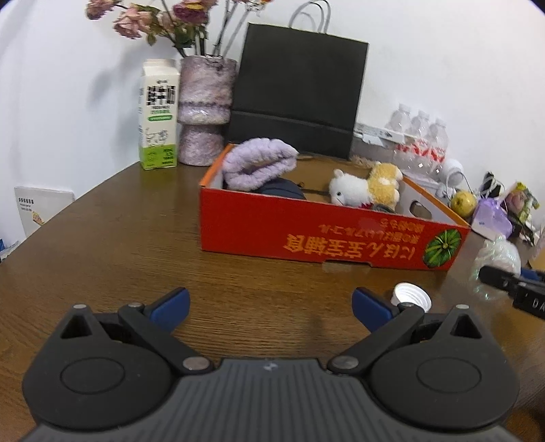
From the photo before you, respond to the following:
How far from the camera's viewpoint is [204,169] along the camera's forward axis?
50.9 centimetres

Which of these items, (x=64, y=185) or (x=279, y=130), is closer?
(x=279, y=130)

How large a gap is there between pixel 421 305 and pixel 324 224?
0.409 ft

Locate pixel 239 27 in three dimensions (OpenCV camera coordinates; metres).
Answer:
(-0.077, -0.482, 0.469)

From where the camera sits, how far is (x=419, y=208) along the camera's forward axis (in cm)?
37.2

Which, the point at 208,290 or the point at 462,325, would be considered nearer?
the point at 462,325

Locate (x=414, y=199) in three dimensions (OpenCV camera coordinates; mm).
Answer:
(248, -47, 388)

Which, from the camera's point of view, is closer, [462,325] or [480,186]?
[462,325]

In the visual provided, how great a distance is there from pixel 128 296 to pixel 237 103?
421 millimetres

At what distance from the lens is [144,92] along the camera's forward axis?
1.289 ft

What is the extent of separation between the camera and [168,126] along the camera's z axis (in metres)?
0.455

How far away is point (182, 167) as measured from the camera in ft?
1.673

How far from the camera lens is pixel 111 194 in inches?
13.81

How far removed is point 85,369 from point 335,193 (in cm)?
40.7

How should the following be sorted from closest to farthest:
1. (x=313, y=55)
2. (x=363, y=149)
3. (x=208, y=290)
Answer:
1. (x=208, y=290)
2. (x=313, y=55)
3. (x=363, y=149)

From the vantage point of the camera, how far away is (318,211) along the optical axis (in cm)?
23.5

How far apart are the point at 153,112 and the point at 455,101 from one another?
77.9cm

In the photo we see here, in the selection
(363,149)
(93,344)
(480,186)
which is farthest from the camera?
(480,186)

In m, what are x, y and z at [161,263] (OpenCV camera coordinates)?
(-0.108, 0.036, 0.232)

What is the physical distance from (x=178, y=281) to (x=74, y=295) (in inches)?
4.05

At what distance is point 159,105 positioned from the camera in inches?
16.65

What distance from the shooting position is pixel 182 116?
0.462 meters

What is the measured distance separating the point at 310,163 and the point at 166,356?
419mm
